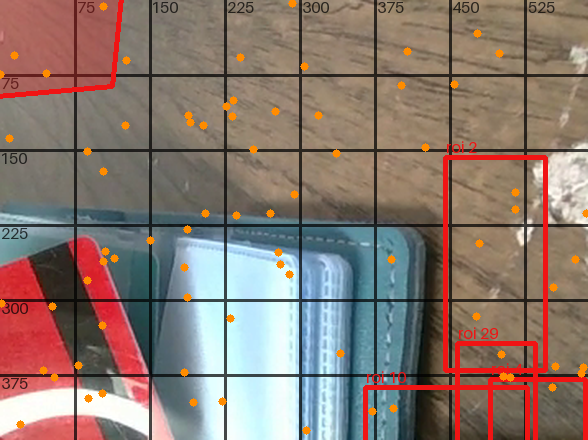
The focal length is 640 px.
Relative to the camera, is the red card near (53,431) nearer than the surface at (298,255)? no
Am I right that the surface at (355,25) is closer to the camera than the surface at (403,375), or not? no
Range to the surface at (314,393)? About 10.2 cm from the camera.
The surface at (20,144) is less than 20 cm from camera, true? no
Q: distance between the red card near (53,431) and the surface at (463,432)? Estimated: 10.1 cm.
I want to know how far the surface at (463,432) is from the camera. Roughly 8.7 cm from the viewpoint.
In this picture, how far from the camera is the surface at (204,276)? Somewhere near 13.0 cm.
